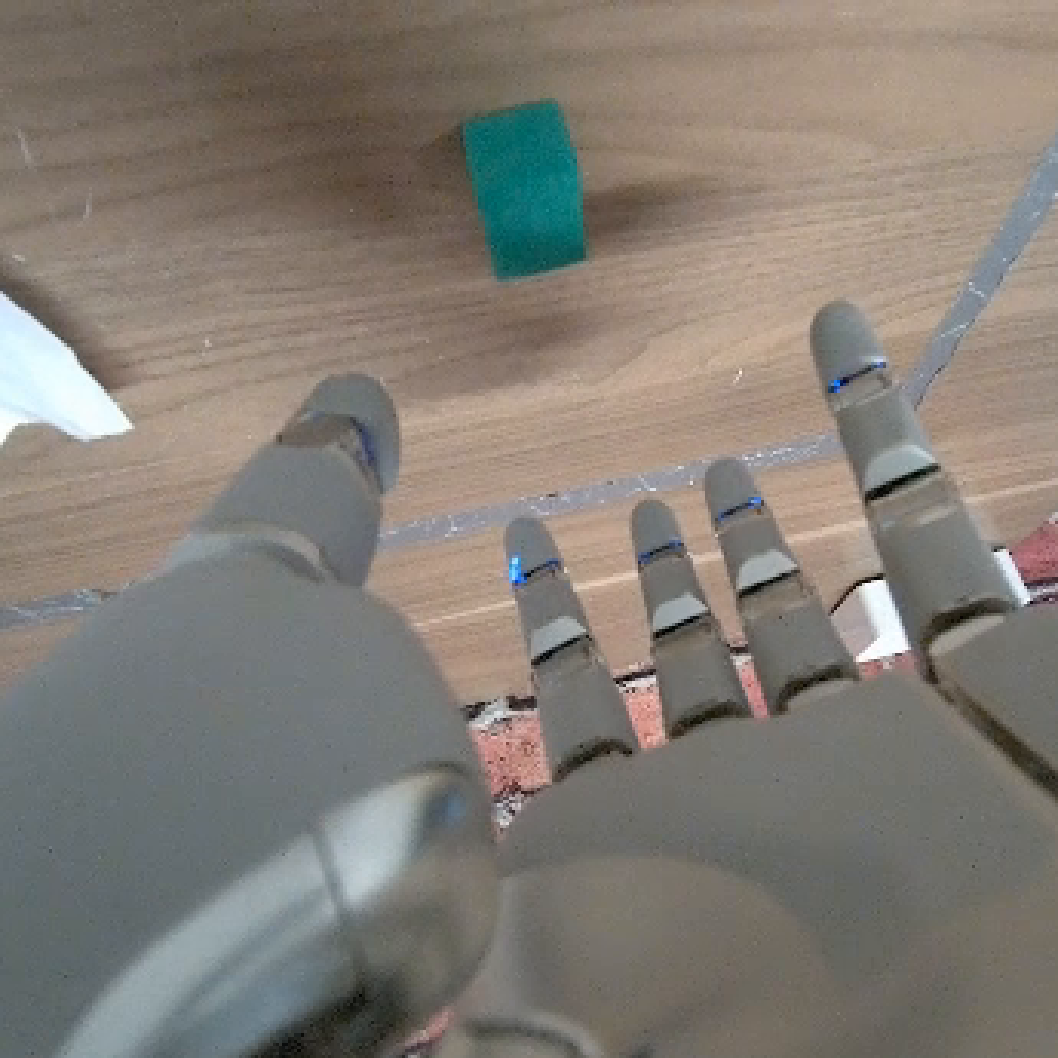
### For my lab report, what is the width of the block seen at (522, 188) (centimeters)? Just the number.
2.6

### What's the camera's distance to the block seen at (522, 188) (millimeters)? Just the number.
162

